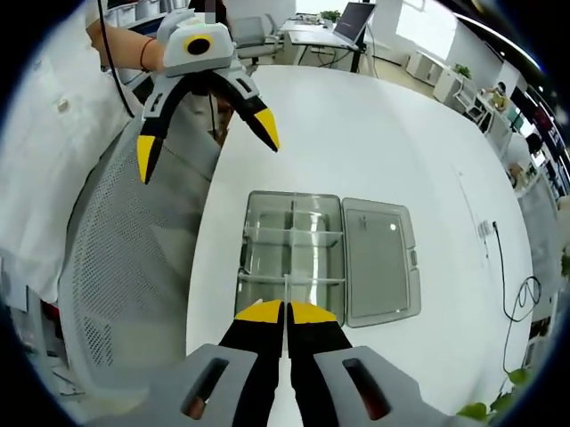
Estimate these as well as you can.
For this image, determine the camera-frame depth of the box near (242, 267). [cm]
20.0
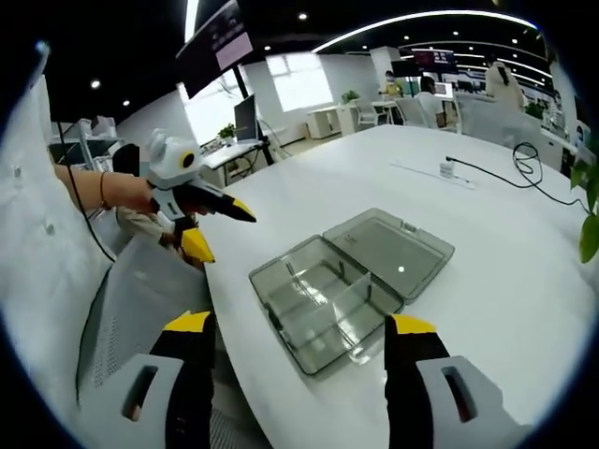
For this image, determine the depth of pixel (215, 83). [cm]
354.8
